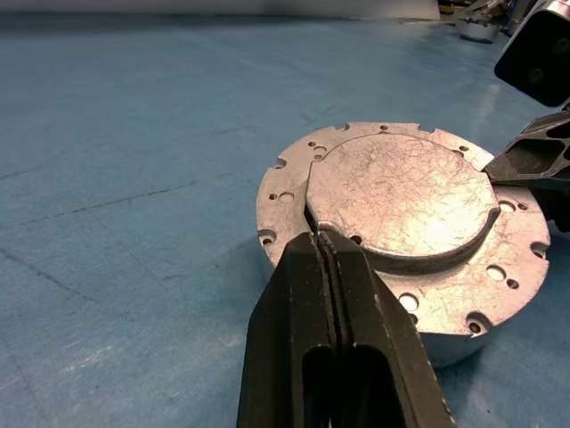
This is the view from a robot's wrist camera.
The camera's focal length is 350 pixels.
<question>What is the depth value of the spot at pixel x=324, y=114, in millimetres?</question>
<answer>Roughly 289 millimetres</answer>
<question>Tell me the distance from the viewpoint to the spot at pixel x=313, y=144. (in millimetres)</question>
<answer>Roughly 149 millimetres</answer>
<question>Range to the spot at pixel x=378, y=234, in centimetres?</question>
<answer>Roughly 10.6 centimetres</answer>
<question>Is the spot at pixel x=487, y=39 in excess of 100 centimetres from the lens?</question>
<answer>No</answer>
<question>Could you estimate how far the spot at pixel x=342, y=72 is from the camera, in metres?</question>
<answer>Roughly 0.400 metres</answer>
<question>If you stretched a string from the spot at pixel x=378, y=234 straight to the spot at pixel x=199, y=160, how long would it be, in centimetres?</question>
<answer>Roughly 13.2 centimetres</answer>
